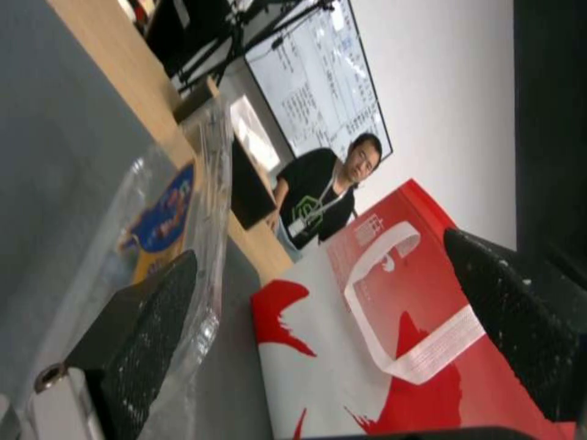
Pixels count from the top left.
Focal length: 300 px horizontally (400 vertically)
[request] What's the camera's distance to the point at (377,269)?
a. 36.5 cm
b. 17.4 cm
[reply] a
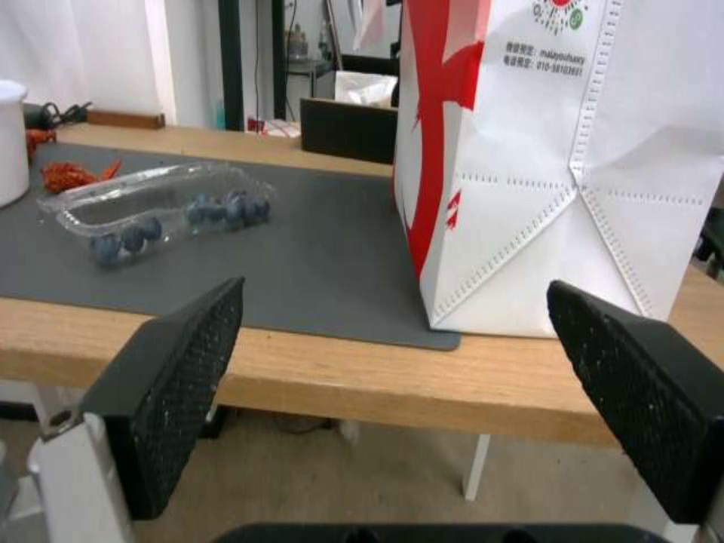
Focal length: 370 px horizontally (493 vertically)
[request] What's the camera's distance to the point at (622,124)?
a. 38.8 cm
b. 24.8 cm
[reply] b
